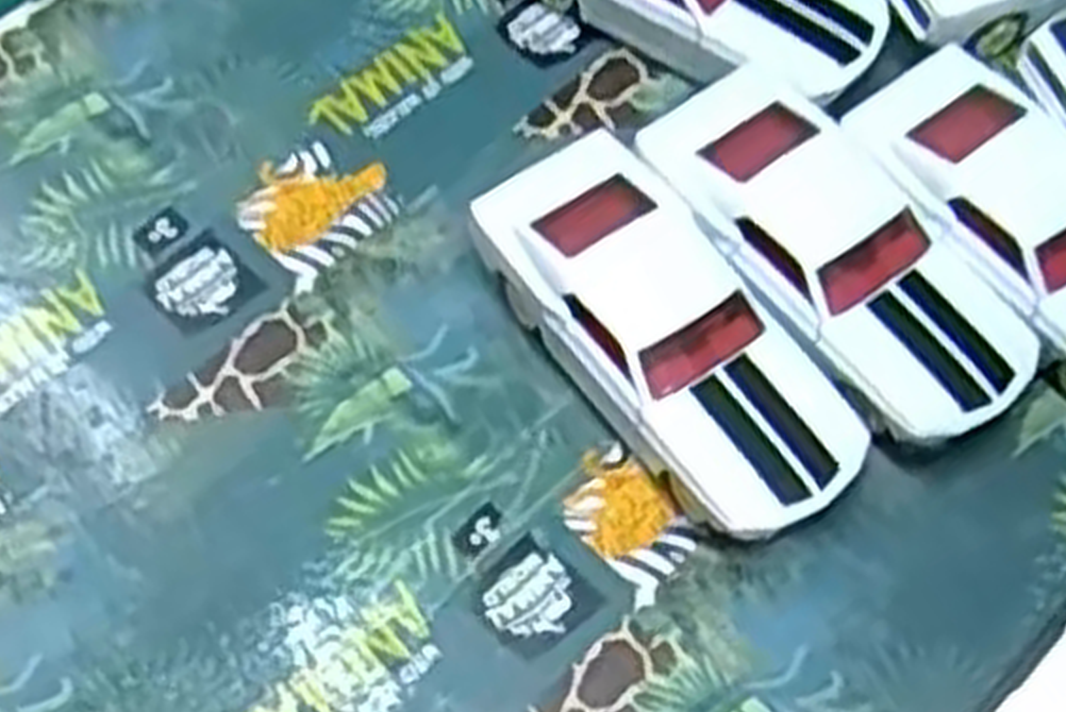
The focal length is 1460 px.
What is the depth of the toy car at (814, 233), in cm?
42.6
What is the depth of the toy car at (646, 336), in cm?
41.3
